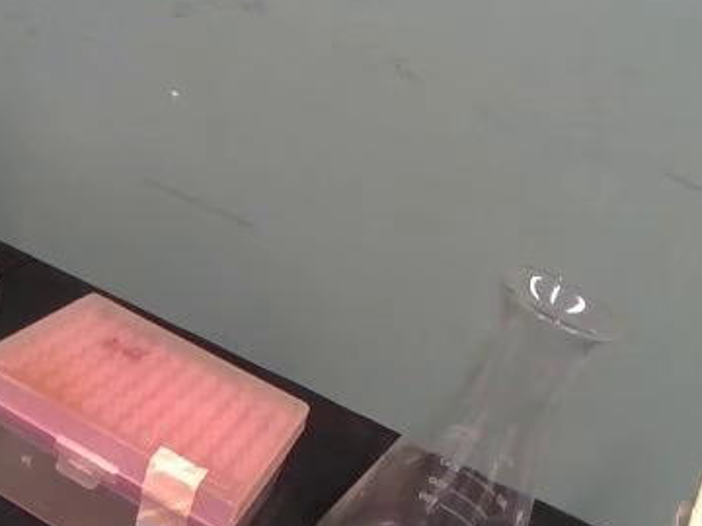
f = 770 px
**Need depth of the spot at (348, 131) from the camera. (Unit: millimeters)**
658

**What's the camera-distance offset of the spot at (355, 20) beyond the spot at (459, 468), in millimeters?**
357

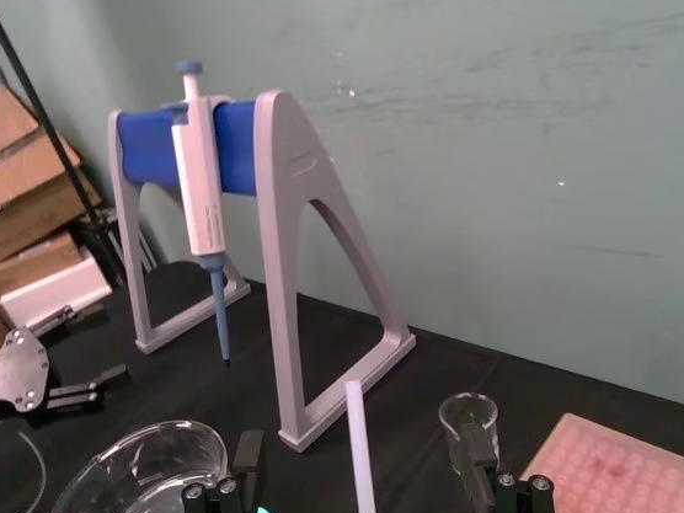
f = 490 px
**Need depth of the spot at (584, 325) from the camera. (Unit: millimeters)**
688

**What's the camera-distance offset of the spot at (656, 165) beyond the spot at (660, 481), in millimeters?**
273

